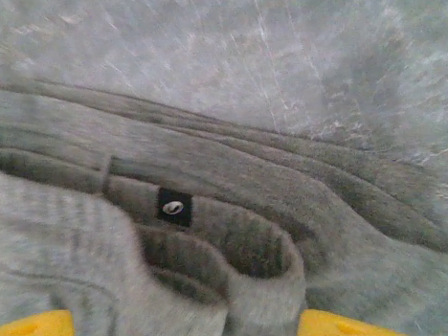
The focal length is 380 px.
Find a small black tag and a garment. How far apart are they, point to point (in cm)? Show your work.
Small black tag: at (173, 204), depth ~ 17.4 cm
Garment: at (186, 233), depth ~ 17.1 cm
Gap across the image ~ 1.4 cm
Depth gap = 17.4 - 17.1 = 0.3 cm
Total distance = sqrt(gap across the image**2 + depth gap**2) = sqrt(1.4**2 + 0.3**2) = 1.4 cm
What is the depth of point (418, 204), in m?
0.14
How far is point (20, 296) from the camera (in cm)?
17.4
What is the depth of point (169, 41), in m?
0.17
